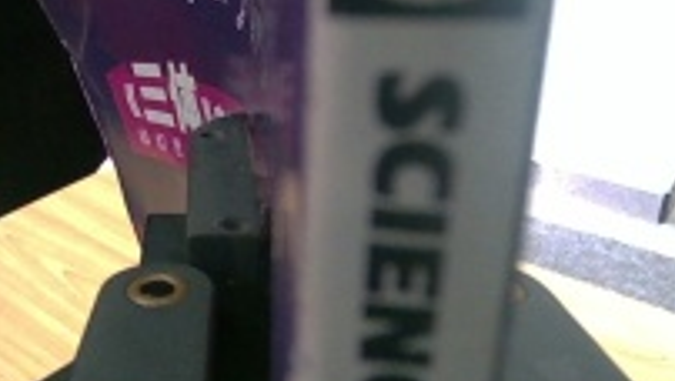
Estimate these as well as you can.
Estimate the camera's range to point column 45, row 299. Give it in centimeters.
46.9 centimeters
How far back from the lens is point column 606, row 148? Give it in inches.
73.3 inches
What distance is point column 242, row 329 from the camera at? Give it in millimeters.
81 millimeters
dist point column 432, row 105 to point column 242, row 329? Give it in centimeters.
4.7 centimeters
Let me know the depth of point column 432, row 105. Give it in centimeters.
4.2 centimeters
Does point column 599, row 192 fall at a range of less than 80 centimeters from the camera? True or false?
false
